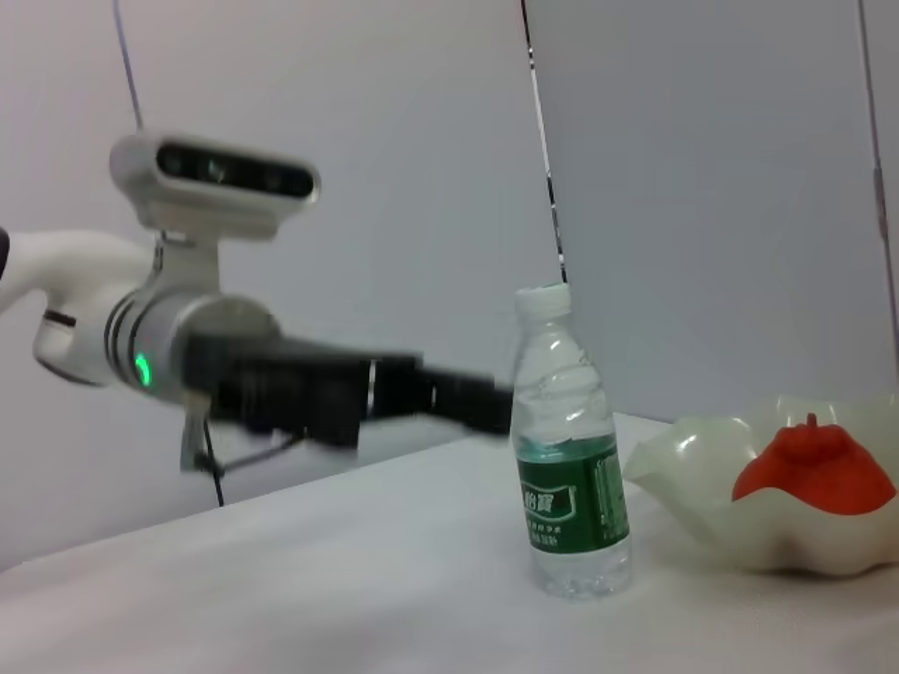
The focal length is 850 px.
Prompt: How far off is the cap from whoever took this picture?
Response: 47 centimeters.

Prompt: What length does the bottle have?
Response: 18 centimeters.

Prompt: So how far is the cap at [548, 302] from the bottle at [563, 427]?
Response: 7 centimeters.

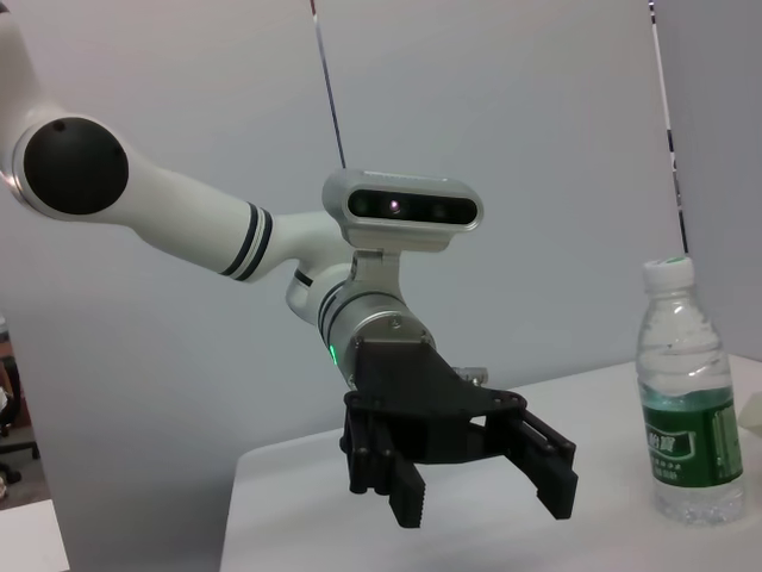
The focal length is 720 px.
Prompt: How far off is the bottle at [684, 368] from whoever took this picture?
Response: 48 centimeters.

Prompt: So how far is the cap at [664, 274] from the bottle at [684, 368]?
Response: 6 centimeters.

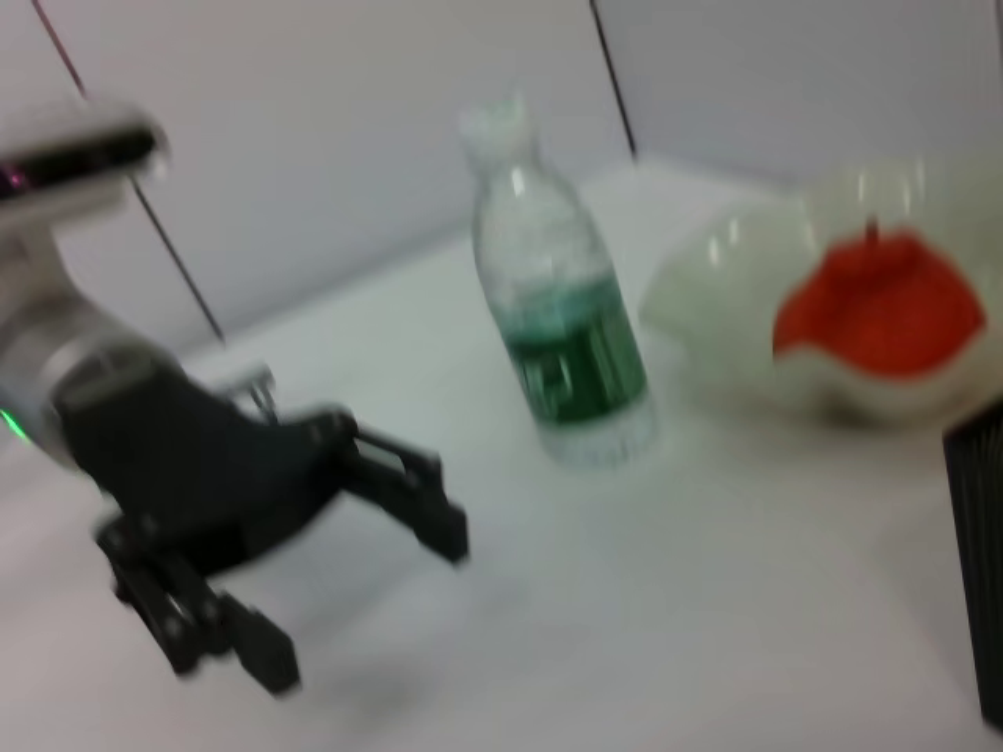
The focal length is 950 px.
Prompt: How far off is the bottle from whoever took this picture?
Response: 40 centimeters.

